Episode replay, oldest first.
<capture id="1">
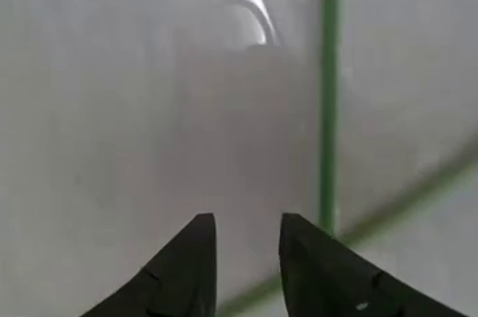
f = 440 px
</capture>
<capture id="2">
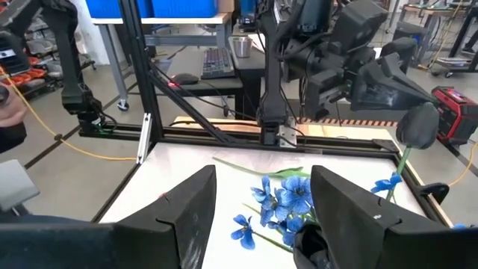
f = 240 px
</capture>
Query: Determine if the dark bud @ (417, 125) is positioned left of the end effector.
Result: No
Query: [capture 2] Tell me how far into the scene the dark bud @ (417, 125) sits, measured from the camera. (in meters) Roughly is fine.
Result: ~0.26 metres
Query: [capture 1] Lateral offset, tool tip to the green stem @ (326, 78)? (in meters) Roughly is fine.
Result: 0.02 metres to the right
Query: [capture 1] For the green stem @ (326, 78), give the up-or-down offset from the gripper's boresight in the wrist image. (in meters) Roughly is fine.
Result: 0.03 metres up
